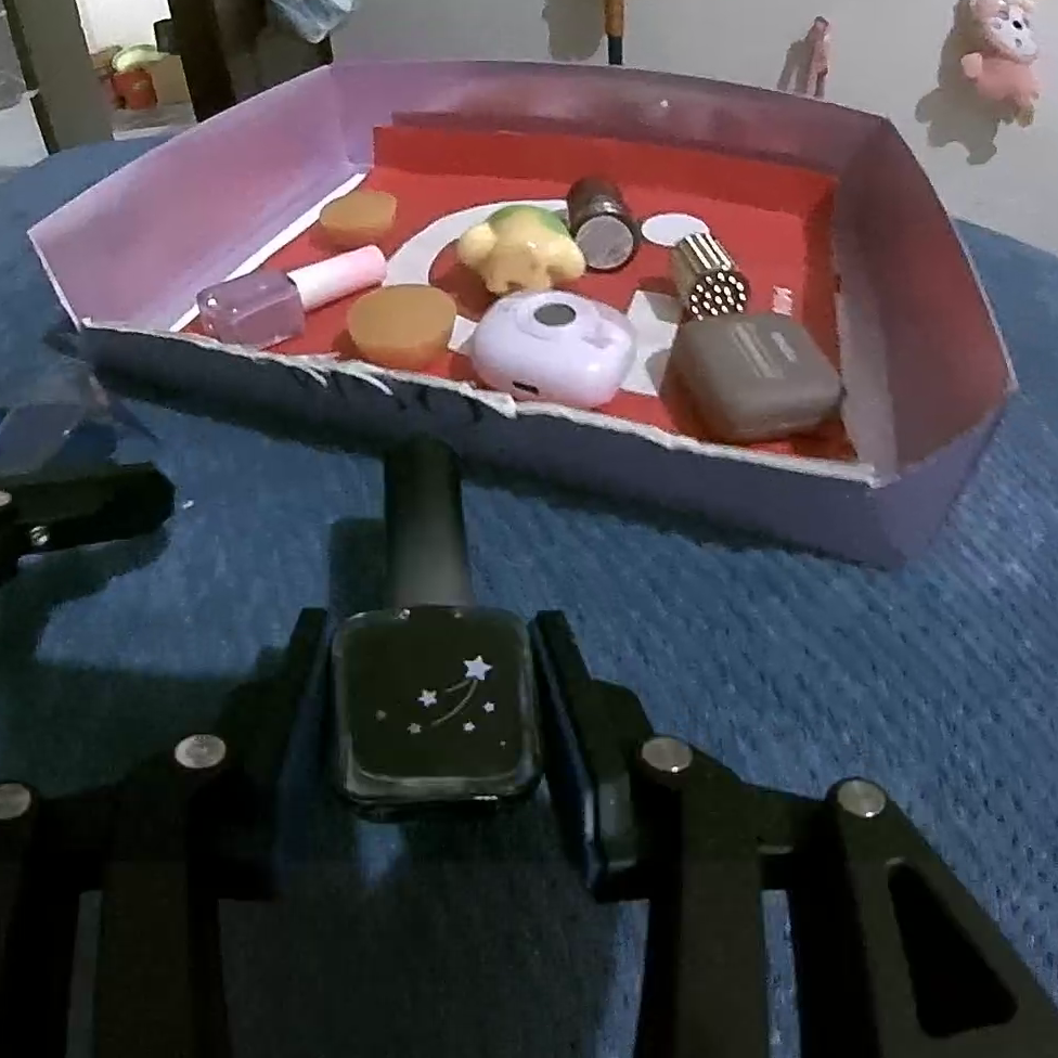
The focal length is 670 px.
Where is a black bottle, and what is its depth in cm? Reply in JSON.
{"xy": [428, 684], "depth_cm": 10.3}
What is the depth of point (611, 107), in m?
0.296
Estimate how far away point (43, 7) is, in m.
1.626
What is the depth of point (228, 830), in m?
0.067
